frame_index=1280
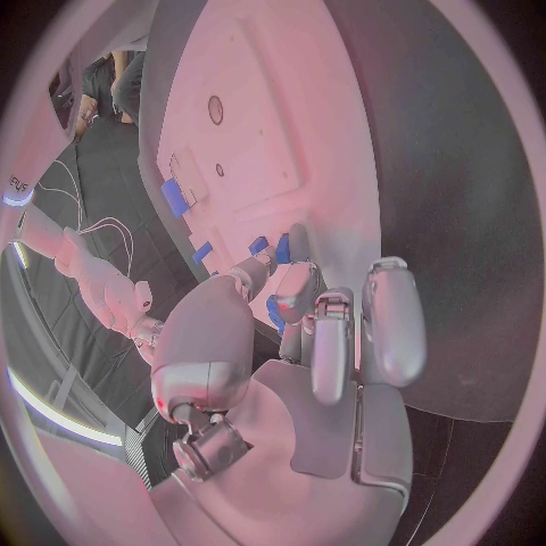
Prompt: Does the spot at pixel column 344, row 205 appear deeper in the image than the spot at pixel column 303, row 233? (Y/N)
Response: N

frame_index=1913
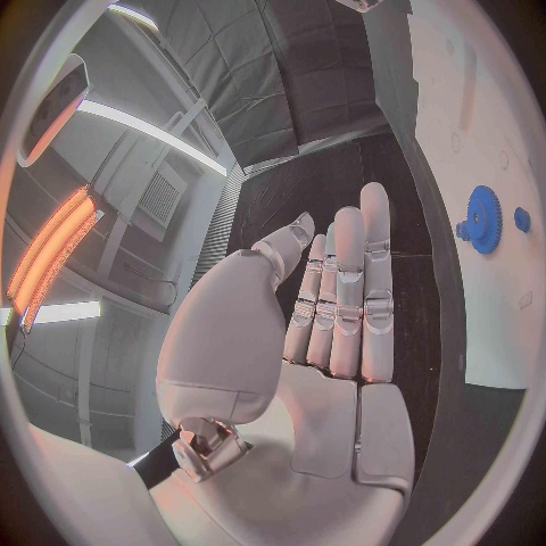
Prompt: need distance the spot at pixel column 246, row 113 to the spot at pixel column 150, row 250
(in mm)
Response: approximately 1512 mm

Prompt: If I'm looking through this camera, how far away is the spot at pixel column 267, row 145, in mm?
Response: approximately 1065 mm

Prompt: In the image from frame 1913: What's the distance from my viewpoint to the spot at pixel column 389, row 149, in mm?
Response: approximately 775 mm

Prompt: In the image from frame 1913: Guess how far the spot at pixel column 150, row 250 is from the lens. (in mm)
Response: approximately 1421 mm

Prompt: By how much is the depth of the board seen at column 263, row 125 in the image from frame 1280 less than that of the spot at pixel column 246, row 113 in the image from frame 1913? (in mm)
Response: 764 mm

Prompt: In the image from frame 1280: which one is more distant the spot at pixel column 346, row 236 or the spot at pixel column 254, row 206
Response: the spot at pixel column 254, row 206

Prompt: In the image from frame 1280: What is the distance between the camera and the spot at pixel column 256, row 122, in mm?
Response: approximately 96 mm

